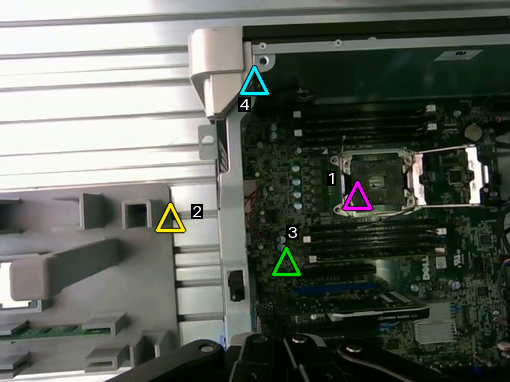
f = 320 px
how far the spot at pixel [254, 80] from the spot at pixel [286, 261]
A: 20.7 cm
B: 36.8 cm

A

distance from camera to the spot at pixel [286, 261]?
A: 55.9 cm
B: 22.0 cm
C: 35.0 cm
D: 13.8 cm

C

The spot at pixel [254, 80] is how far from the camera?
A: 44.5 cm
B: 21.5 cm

B

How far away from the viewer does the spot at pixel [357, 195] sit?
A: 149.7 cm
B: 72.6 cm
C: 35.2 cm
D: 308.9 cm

C

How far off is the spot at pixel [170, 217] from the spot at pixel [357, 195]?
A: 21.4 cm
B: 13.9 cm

A

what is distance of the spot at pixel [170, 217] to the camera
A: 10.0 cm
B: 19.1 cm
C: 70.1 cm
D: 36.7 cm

D

